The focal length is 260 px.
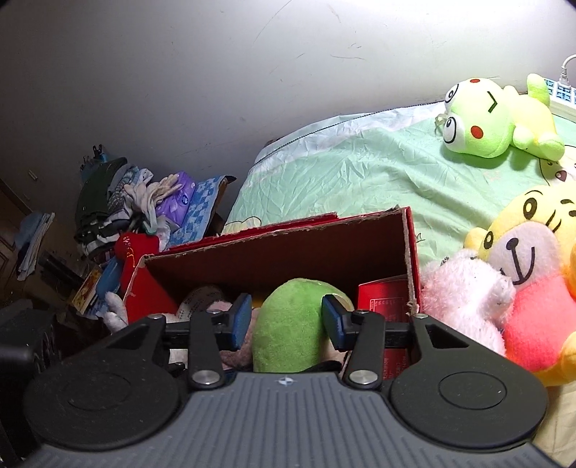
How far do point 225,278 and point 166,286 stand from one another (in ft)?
0.311

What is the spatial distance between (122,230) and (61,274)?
434 millimetres

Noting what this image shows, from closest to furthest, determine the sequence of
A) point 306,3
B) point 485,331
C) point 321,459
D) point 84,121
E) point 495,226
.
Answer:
point 321,459
point 485,331
point 495,226
point 306,3
point 84,121

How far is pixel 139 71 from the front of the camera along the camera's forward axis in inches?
19.99

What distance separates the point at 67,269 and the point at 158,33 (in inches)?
33.56

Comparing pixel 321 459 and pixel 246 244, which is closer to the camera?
pixel 321 459

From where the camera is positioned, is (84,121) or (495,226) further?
(84,121)

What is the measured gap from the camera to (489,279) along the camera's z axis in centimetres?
14.6

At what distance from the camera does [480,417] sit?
0.114 ft

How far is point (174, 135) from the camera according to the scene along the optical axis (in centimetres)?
66.8

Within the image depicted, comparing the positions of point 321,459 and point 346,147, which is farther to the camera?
point 346,147

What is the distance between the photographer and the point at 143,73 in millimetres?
511

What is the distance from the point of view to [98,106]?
60.7 centimetres

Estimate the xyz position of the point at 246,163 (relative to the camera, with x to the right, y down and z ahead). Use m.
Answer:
(-0.111, -0.188, 0.703)

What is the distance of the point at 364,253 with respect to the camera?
0.665 ft

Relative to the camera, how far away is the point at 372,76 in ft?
1.426

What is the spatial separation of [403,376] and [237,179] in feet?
2.439

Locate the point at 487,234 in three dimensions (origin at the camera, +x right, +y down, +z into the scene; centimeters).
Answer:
(18.7, 0.1, 20.0)

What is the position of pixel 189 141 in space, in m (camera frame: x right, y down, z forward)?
(-0.271, -0.255, 0.676)

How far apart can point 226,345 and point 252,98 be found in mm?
564

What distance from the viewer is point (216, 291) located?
0.299m

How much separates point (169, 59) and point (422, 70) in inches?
21.38

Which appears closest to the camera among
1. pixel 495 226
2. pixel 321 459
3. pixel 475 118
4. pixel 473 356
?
pixel 321 459
